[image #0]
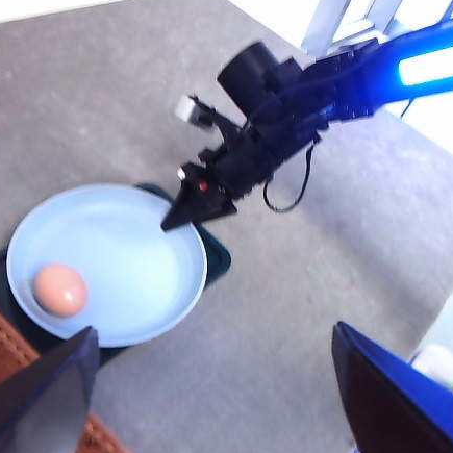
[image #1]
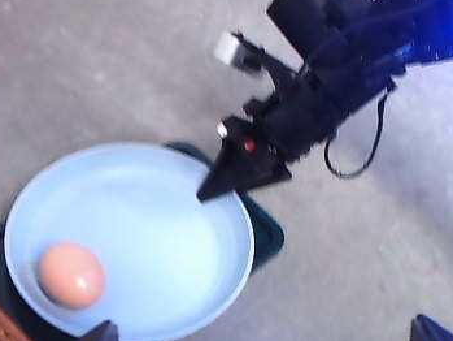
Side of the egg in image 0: left.
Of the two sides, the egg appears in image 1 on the left.
